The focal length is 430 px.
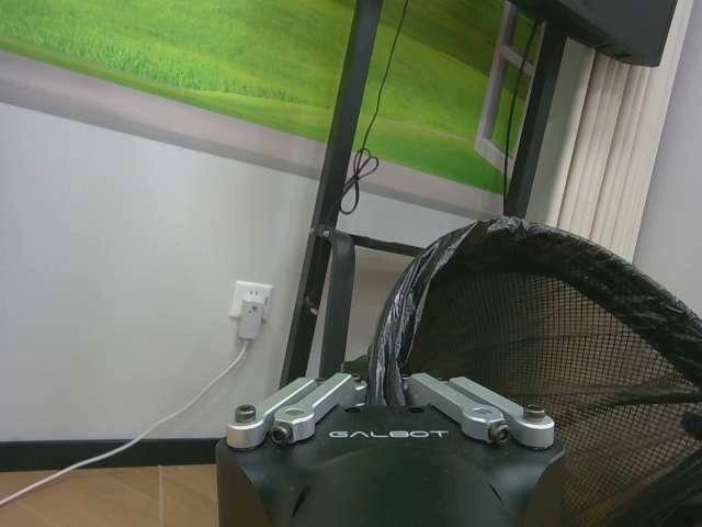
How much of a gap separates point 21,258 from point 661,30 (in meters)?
1.51

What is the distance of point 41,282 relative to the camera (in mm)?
815

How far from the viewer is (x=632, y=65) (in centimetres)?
115.8

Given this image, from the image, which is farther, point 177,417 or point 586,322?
point 177,417

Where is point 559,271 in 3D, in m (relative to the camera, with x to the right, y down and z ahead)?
(0.133, 0.001, 0.276)

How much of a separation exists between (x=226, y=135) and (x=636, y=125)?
1106 mm

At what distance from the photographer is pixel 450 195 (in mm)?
1156

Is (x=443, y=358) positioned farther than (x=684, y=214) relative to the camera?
No

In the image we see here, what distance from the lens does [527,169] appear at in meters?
1.10

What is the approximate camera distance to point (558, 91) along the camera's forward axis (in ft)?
3.82

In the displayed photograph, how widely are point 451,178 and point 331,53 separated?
0.43 m

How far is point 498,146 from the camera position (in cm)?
119.4

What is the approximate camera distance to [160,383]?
93.1cm

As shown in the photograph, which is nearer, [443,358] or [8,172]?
[443,358]

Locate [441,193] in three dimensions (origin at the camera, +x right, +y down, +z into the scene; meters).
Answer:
(0.237, -0.201, 1.144)

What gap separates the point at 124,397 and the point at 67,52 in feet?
2.23

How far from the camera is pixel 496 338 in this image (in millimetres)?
286
